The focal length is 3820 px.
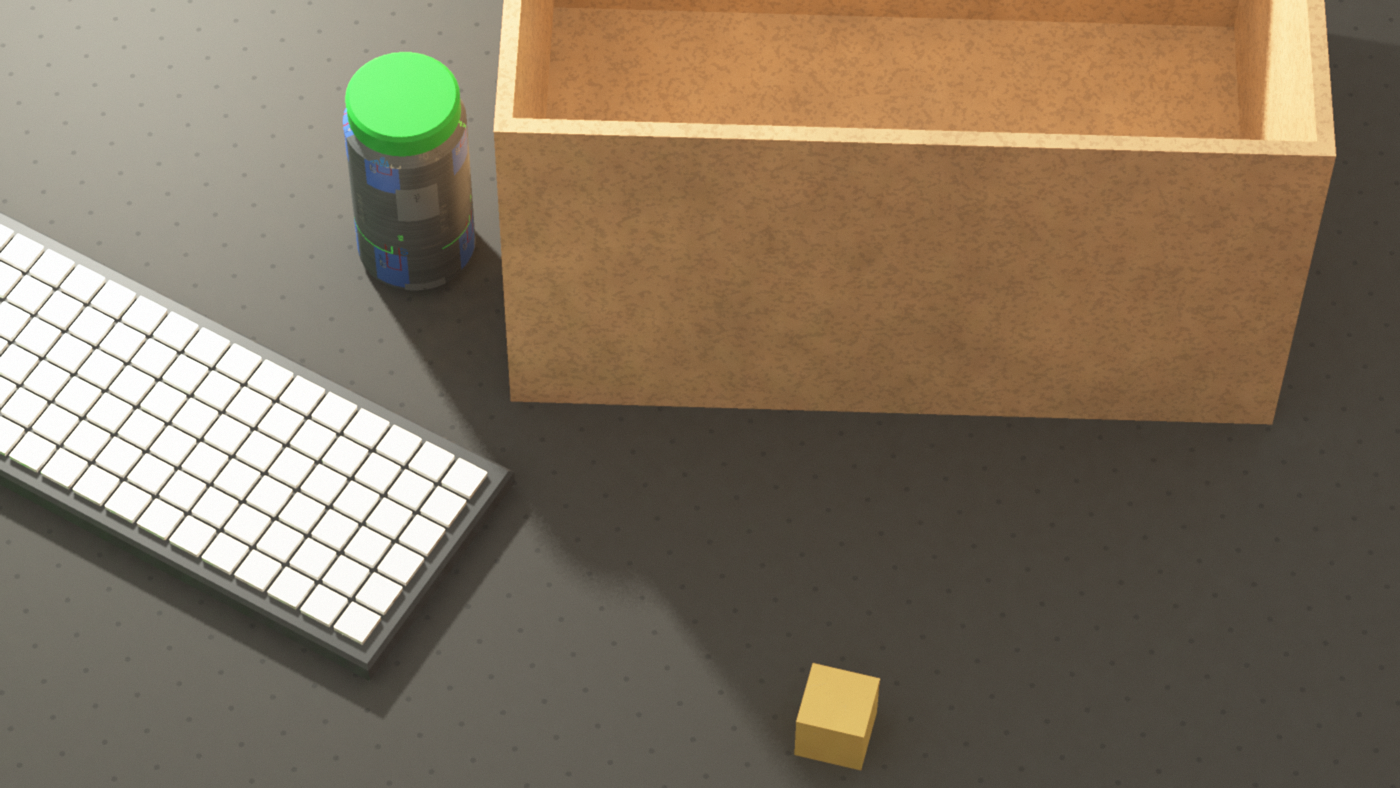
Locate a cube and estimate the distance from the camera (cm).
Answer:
(836, 716), 177.5 cm

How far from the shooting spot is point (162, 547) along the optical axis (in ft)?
6.053

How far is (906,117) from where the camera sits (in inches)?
79.03

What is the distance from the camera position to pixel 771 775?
179.4cm

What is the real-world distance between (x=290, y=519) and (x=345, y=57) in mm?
300

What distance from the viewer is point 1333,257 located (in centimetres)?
196.2

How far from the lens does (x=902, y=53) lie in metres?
2.031

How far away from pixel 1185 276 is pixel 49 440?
560mm

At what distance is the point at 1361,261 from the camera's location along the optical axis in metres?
1.961

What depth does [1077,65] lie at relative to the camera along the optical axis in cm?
202.7

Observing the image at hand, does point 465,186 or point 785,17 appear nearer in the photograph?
point 465,186

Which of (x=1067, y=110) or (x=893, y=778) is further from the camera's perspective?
(x=1067, y=110)

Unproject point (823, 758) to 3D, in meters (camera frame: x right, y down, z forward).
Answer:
(0.058, 0.171, 1.795)

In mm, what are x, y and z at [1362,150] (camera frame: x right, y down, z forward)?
(347, -127, 2001)

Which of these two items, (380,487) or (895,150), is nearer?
(895,150)

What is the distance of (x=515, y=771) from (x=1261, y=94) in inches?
20.09

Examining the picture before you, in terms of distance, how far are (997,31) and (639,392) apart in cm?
30.4

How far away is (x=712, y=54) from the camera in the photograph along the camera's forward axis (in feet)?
6.660
